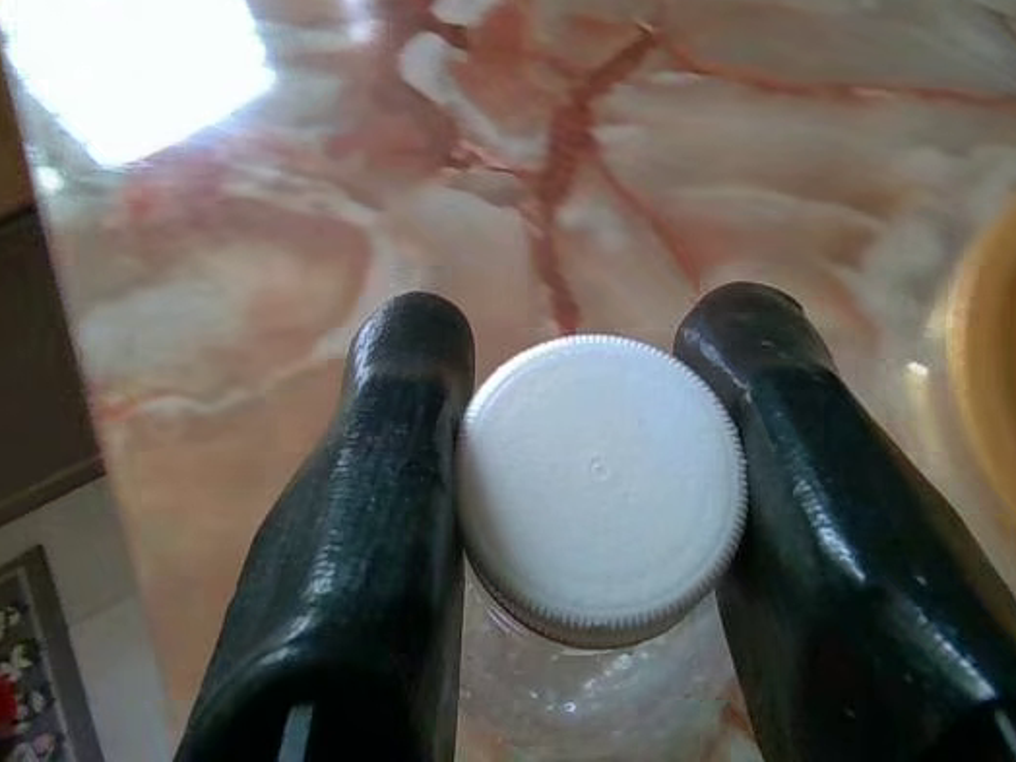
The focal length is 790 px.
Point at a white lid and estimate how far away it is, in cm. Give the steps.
Pixel: (602, 476)
Edges: (602, 336), (602, 646)
Span in the image = 646 - 336 = 310 px
Real span: about 3.0 cm
Depth = focal length * real span / span in the image = 790 * 3.0 / 310 = 7.6 cm
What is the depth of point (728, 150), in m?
0.26
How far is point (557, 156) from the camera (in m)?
0.26
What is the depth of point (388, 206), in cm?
25.2
